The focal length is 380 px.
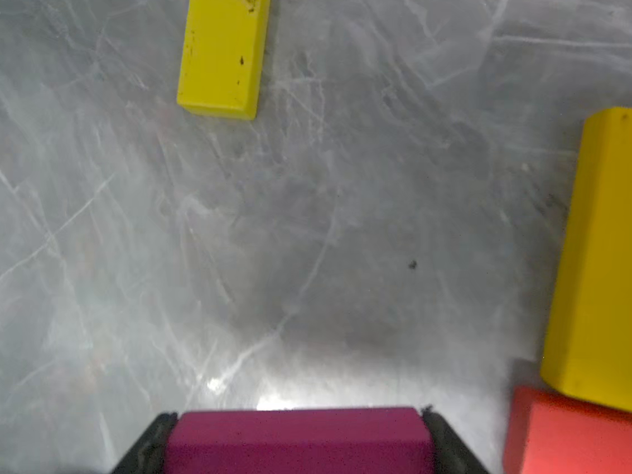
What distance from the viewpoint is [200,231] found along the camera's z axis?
0.500 feet

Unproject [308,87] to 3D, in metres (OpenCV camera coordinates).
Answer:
(-0.004, -0.056, 0.150)

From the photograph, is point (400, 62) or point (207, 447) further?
point (400, 62)

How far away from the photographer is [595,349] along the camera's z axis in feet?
0.433

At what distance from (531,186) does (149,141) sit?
152 millimetres

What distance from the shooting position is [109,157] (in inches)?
6.08

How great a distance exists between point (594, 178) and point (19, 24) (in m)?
0.241

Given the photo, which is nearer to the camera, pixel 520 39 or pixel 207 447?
pixel 207 447

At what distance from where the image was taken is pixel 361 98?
149 millimetres

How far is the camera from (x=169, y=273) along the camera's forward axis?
0.153m

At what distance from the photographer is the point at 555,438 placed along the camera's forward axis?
0.132 m

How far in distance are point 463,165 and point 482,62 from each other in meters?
0.037

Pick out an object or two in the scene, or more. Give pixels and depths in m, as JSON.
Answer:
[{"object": "lone yellow bar", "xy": [228, 4], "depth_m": 0.137}]

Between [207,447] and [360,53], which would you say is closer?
[207,447]

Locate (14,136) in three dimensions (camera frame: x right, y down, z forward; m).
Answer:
(-0.137, -0.042, 0.157)

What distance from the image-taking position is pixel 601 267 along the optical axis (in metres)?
0.131

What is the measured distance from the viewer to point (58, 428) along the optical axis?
6.16 inches

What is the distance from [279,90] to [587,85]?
11.4 cm
